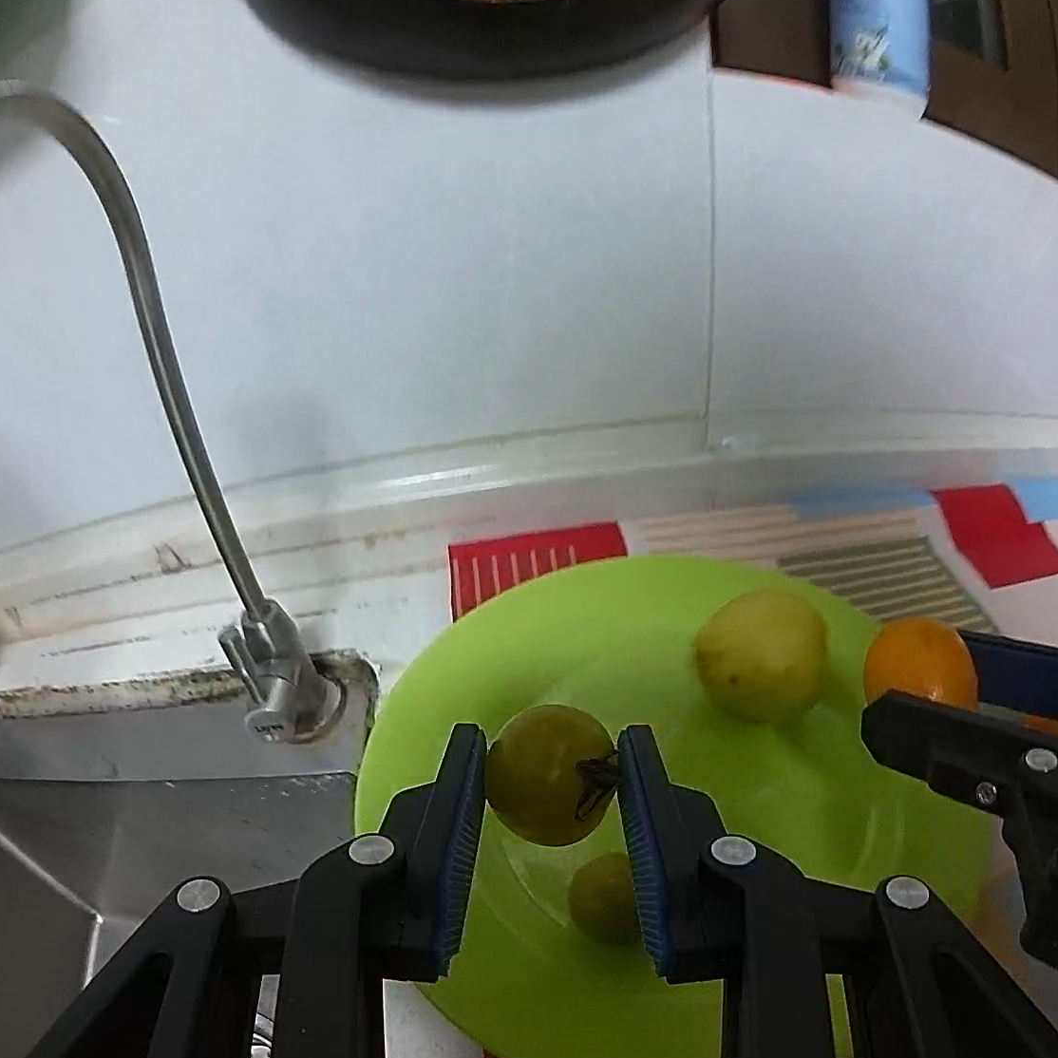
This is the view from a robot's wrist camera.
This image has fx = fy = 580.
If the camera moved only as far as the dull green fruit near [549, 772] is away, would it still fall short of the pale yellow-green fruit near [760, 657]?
yes
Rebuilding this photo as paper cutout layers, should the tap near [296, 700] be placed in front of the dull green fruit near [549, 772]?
no
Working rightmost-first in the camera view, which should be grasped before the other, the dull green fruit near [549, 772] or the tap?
the dull green fruit
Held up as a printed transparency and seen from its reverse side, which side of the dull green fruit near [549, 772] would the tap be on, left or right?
right
